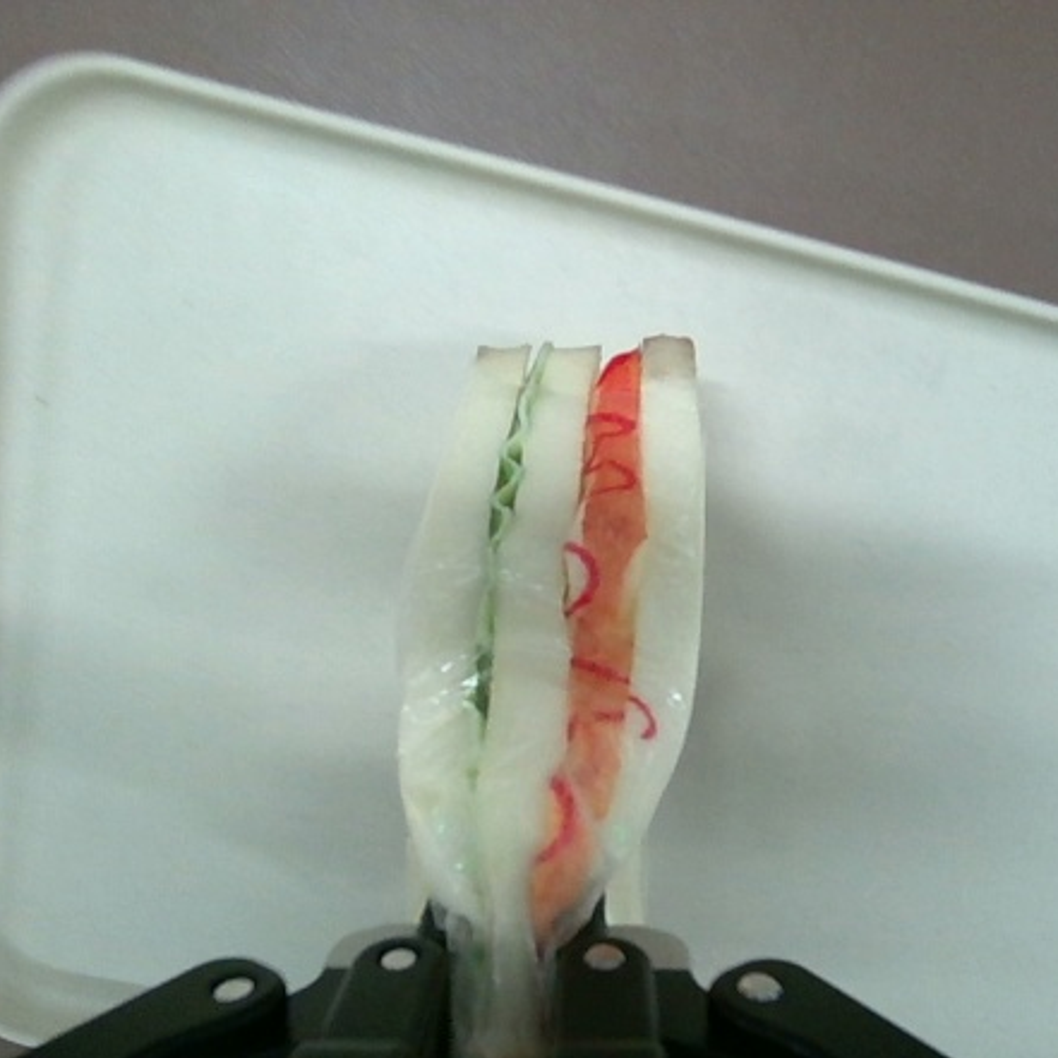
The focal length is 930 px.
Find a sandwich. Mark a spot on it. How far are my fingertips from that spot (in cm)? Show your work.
Where the fingertips would meet: pixel (530, 886), depth: about 16.3 cm
Sandwich: pixel (557, 651), depth: about 15.1 cm
Forward = object depth - fingertip depth = 15.1 - 16.3 = -1.2 cm
Right of the fingertips: about 0.5 cm
Down from the fingertips: about -4.2 cm
Total distance = sqrt(forward^2 + right^2 + down^2) = sqrt((-1.2)^2 + 0.5^2 + (-4.2)^2) = 4.4 cm
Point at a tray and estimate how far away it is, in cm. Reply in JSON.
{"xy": [1025, 600], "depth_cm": 25.1}
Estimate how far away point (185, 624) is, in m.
0.249
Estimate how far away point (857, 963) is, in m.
0.281
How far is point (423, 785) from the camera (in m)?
0.142
